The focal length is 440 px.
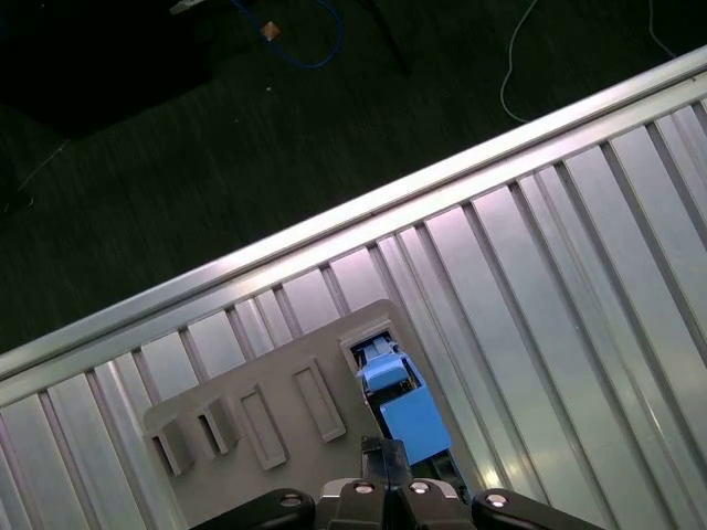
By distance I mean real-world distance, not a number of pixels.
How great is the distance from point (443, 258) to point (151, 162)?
1.07 metres

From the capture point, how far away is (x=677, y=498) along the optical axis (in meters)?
0.32

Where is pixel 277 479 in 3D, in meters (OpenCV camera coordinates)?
(-0.056, 0.153, 0.318)

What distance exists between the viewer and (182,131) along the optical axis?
3.831 feet

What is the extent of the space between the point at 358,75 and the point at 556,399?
3.500ft

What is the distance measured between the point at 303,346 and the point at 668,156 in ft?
1.05

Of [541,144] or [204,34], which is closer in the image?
[541,144]

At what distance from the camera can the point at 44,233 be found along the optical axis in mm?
1162

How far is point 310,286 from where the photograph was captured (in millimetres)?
335

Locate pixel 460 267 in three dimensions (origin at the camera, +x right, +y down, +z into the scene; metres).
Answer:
(0.081, -0.002, 0.335)

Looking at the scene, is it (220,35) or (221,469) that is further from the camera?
(220,35)

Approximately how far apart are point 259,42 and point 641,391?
1.21 meters

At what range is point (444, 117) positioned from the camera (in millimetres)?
1172

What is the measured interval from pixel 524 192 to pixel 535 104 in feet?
3.26

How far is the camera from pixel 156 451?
11.78 inches

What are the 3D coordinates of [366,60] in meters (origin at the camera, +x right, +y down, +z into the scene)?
(0.033, -0.573, 1.183)

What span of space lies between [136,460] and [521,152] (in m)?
0.38

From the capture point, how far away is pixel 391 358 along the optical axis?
0.20 metres

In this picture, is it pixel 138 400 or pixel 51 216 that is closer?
pixel 138 400

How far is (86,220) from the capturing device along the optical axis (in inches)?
45.66

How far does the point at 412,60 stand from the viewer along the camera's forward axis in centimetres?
118.6
